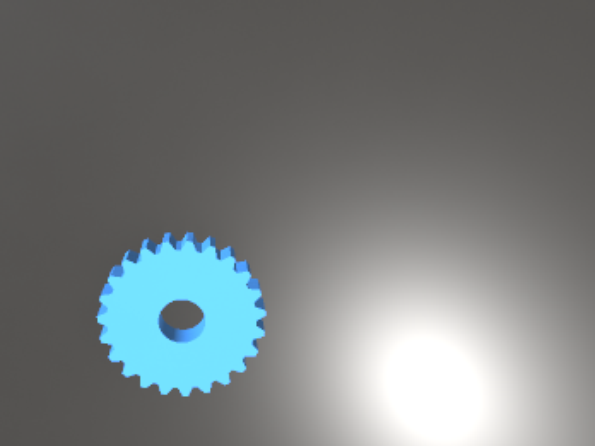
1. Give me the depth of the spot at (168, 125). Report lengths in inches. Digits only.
6.5
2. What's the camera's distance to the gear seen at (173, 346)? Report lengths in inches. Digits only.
6.8
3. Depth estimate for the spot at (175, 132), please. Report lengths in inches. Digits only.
6.6
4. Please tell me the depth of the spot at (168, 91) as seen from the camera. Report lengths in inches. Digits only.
6.4
